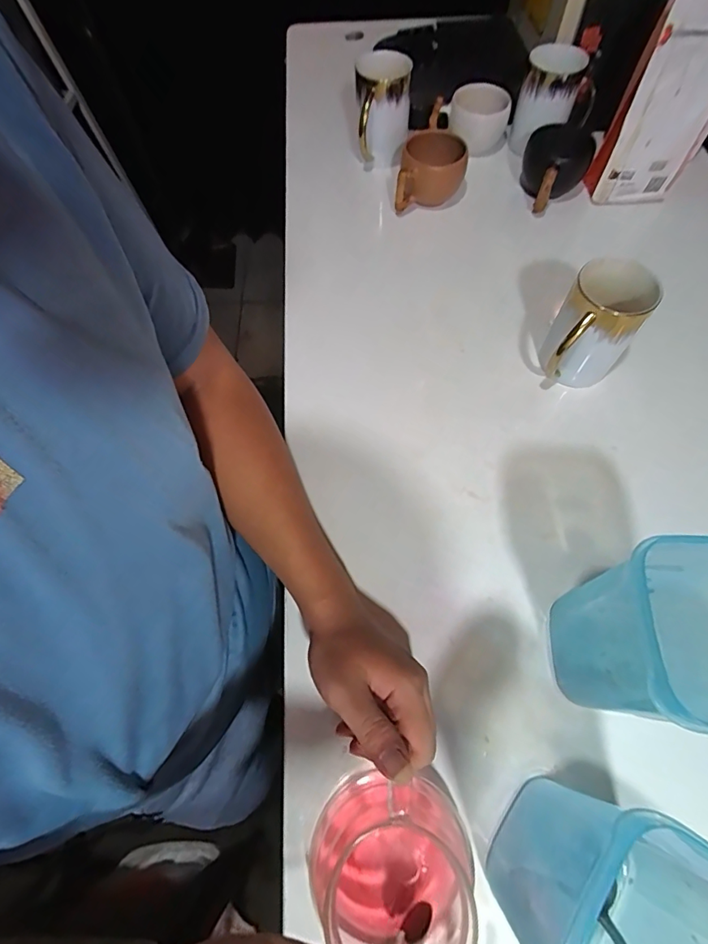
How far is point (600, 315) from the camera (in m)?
0.406
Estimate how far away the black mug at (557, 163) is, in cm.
58.9
